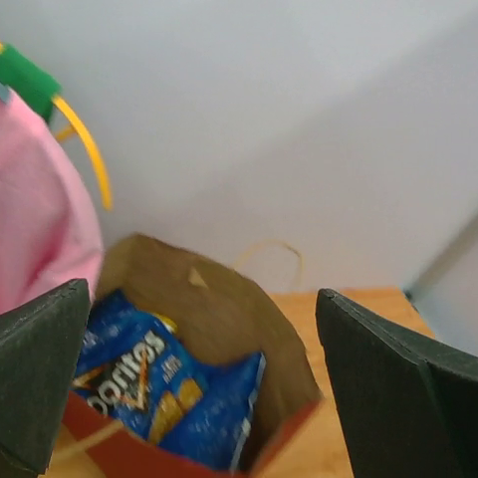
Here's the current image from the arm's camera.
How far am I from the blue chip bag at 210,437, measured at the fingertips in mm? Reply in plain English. Distance from the fingertips to the blue chip bag at 210,437: 310 millimeters.
